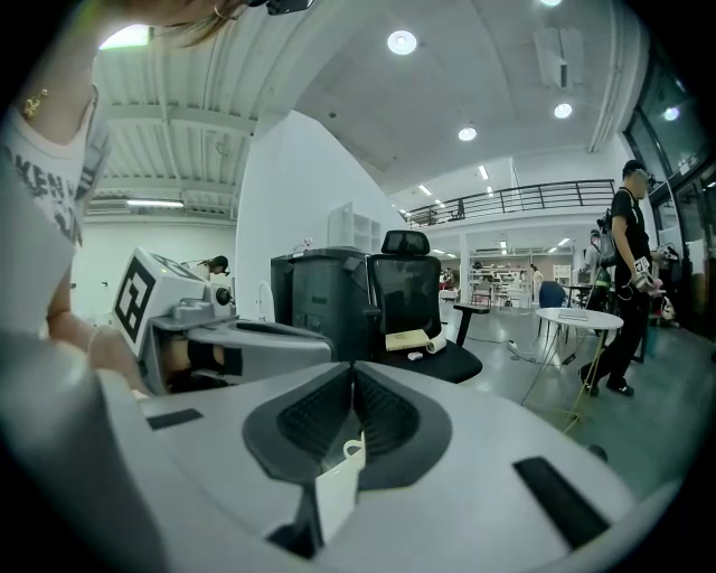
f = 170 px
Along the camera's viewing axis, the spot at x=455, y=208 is 5.12 m out.
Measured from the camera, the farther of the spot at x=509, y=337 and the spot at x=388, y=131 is the spot at x=388, y=131.
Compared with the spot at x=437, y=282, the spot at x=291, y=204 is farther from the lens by 0.92 m.
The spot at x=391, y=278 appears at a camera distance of 1.14 m.
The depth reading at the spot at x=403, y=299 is 1.10 m.
